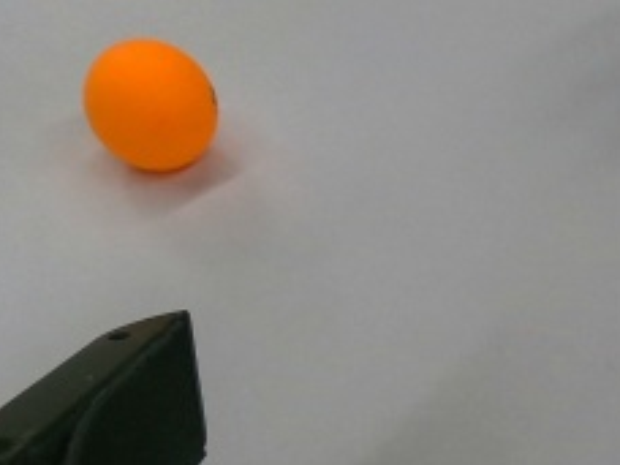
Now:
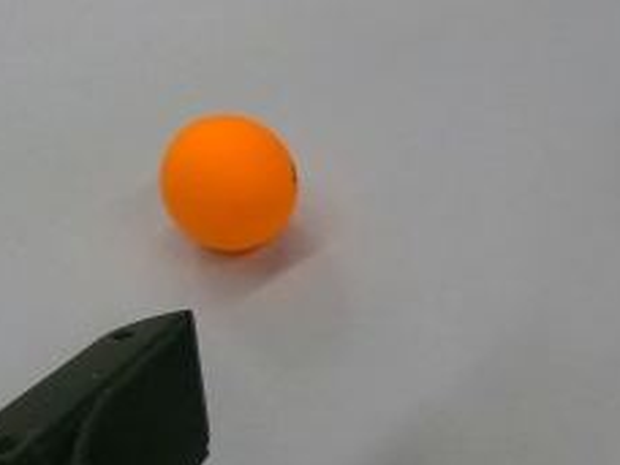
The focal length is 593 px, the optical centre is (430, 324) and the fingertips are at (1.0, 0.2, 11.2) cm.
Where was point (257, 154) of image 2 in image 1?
[176, 77]
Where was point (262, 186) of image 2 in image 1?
[183, 108]
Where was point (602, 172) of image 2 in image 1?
[506, 105]
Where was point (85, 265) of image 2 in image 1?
[15, 189]
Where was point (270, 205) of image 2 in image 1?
[192, 126]
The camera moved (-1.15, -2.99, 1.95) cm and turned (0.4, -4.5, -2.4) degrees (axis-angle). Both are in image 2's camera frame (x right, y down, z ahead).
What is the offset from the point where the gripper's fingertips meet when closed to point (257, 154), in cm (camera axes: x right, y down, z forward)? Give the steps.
Match in image 1: (176, 77)
Lens distortion: small
Corrected for the turn = (176, 77) rotated by (-0.4, 4.5, 2.4) degrees = (240, 80)
Disparity in y = 80 - 154 = -74 px
Pixels from centre = 80 - 324 = -244 px
Depth = (focal length × move down - pixels from centre × move ahead) / disparity = (593 × (-2.99) - (-244) × 1.95) / (-74) = (-1773.07 - (-475.8)) / (-74) = -1297.27 / (-74) = 17.5 cm
Right of the camera = (x - centre x) × depth / focal length = (257 - 430) × 17.5 / 593 = -5.1 cm
Down from the camera = (y - centre y) × depth / focal length = (154 - 324) × 17.5 / 593 = -5.0 cm
From the fingertips = (right, down, depth) - fingertips = (-5.1, -5.0, 17.5) - (1.0, 0.2, 11.2) = (-6.1, -5.2, 6.3) cm
Would the fingertips close on that exact spot? no
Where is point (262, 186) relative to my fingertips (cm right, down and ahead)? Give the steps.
Match in image 1: (183, 108)
Lens distortion: small
Corrected for the turn = (183, 108) rotated by (-0.4, 4.5, 2.4) degrees = (245, 110)
Disparity in y = 110 - 186 = -76 px
Pixels from centre = 110 - 324 = -214 px
Depth = (focal length × move down - pixels from centre × move ahead) / disparity = (593 × (-2.99) - (-214) × 1.95) / (-76) = (-1773.07 - (-417.3)) / (-76) = -1355.77 / (-76) = 17.8 cm
Right of the camera = (x - centre x) × depth / focal length = (262 - 430) × 17.8 / 593 = -5.0 cm
Down from the camera = (y - centre y) × depth / focal length = (186 - 324) × 17.8 / 593 = -4.1 cm
From the fingertips = (right, down, depth) - fingertips = (-5.0, -4.1, 17.8) - (1.0, 0.2, 11.2) = (-6.0, -4.3, 6.6) cm
Would the fingertips close on that exact spot? no
